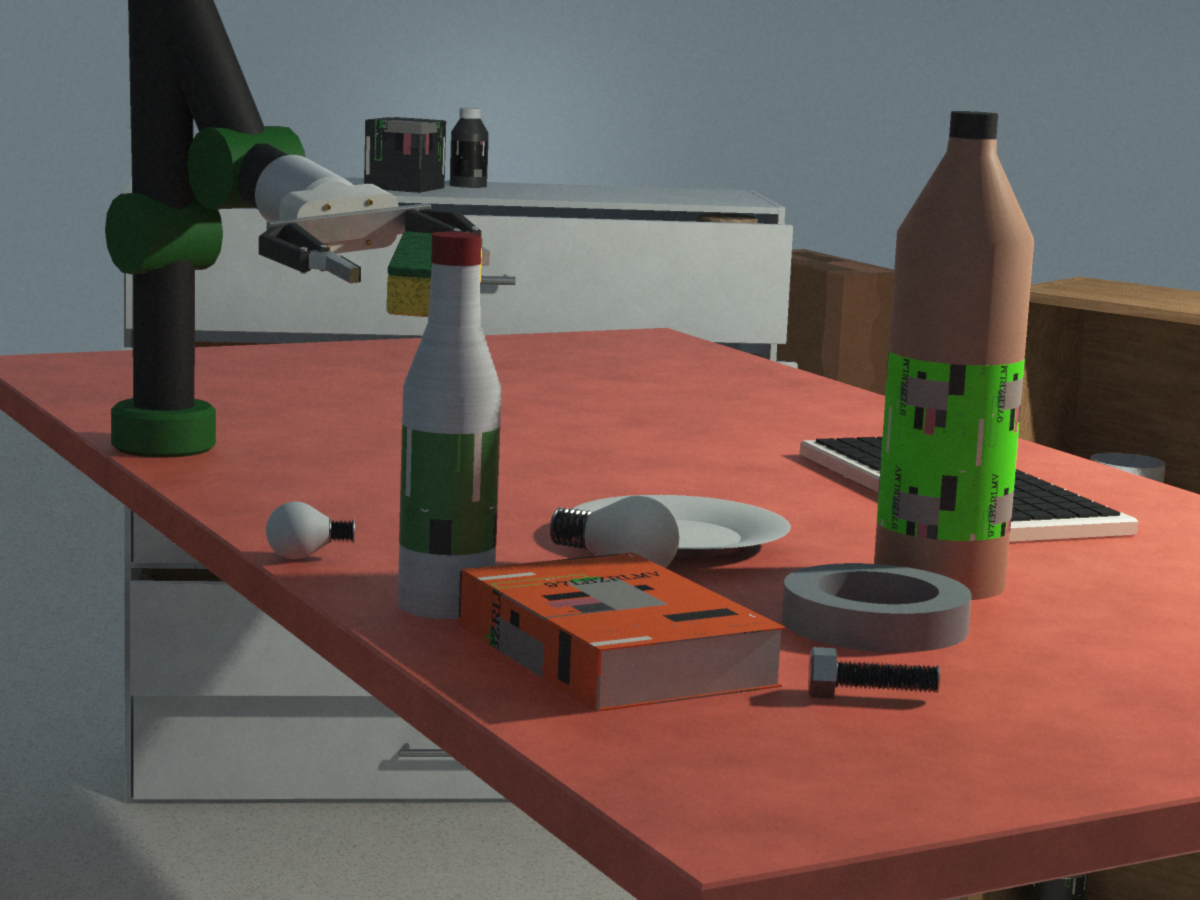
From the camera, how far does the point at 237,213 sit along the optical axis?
9.225ft

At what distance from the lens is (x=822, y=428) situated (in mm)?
2005

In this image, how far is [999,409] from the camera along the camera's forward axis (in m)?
1.441

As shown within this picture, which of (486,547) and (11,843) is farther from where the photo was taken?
(11,843)

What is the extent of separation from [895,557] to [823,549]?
0.369ft

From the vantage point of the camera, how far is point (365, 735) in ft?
10.128

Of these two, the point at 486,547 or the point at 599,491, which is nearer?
the point at 486,547

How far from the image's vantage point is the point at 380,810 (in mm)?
3093

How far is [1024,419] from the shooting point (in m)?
2.511

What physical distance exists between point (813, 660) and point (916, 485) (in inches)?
9.62

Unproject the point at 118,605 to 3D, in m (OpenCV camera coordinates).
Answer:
(-0.858, 0.277, 4.010)

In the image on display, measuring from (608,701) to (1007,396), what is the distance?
384 mm

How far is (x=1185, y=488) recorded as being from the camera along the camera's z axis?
2541 mm

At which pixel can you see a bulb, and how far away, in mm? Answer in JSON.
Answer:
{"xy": [304, 530], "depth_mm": 1472}

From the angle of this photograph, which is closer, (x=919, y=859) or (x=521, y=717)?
(x=919, y=859)

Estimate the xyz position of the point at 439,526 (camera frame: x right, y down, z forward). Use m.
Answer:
(-0.097, 0.046, 1.358)

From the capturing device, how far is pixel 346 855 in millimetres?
2933

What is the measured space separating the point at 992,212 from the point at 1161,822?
1.495 ft
